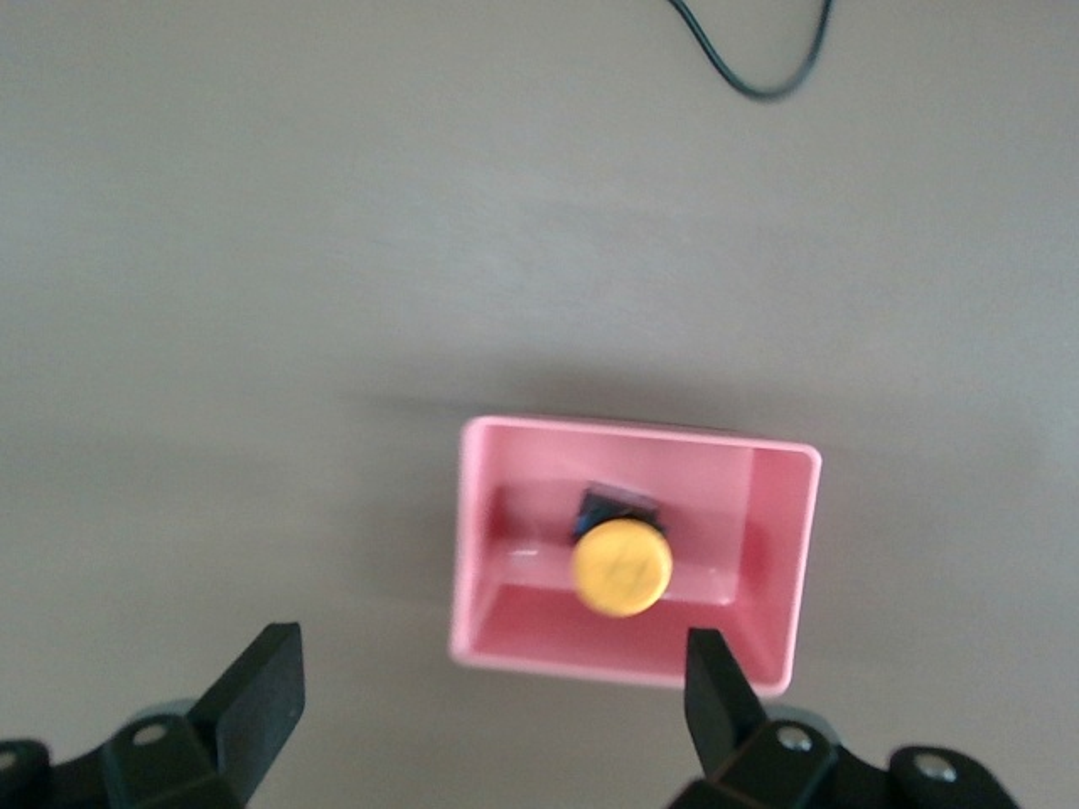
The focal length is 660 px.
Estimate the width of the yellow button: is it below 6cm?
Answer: yes
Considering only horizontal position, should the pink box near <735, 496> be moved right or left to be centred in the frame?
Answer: left
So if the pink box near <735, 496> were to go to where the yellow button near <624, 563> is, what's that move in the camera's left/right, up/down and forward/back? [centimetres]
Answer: 6.7cm left / 1.6cm down / 7.6cm back
